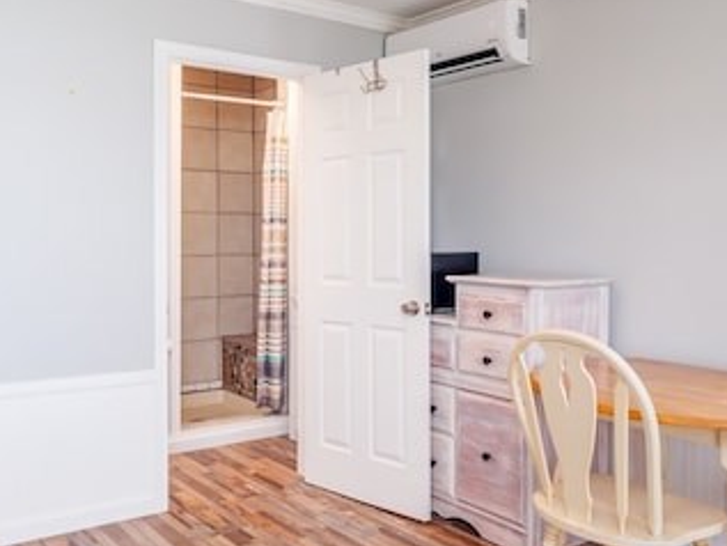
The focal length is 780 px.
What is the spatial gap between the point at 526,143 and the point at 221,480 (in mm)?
2168

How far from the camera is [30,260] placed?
3030 millimetres

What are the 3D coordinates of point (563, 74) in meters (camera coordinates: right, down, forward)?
(0.87, -0.87, 3.43)

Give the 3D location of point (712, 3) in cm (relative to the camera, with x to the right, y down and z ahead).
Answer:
(128, -100, 292)

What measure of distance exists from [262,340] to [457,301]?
6.29 feet

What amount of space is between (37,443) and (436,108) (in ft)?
8.13

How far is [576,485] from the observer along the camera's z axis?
2216 millimetres

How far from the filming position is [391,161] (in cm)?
340

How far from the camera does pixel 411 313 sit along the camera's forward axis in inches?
131

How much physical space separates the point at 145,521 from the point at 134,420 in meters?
0.42

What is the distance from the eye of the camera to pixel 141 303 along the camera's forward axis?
3320 millimetres

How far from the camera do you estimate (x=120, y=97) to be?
323 cm

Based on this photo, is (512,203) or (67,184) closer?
(67,184)

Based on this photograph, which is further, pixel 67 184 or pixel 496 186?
pixel 496 186

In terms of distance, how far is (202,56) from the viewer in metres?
3.45

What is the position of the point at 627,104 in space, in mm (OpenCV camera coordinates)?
(1062, -686, 3198)

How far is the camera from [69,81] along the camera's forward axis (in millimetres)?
3095

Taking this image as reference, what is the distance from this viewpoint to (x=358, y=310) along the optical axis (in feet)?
11.7

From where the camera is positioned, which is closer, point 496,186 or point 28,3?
point 28,3

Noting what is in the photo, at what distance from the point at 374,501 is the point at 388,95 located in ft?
5.83

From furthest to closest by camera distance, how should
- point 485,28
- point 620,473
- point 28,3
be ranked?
point 485,28 → point 28,3 → point 620,473

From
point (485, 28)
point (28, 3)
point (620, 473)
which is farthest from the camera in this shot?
point (485, 28)

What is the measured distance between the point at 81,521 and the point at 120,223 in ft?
4.03
